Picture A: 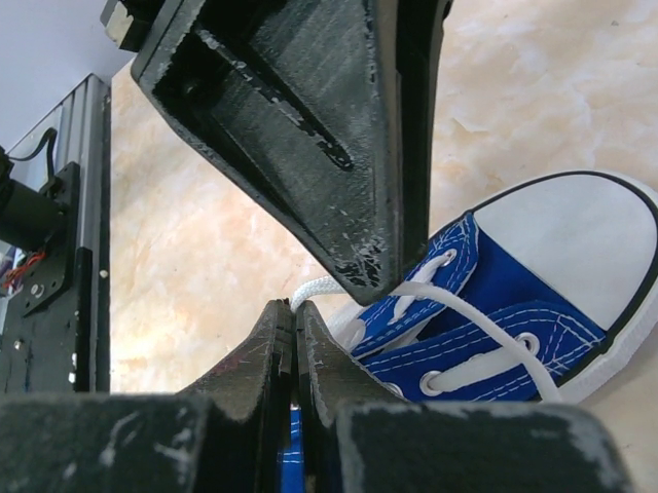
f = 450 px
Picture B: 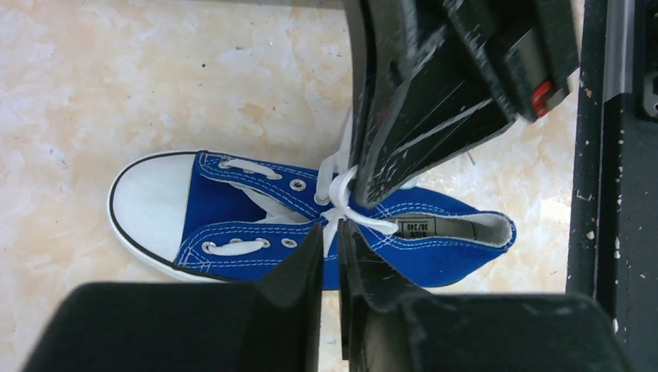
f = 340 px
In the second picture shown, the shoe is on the left.
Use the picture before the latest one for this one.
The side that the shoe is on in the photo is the right.
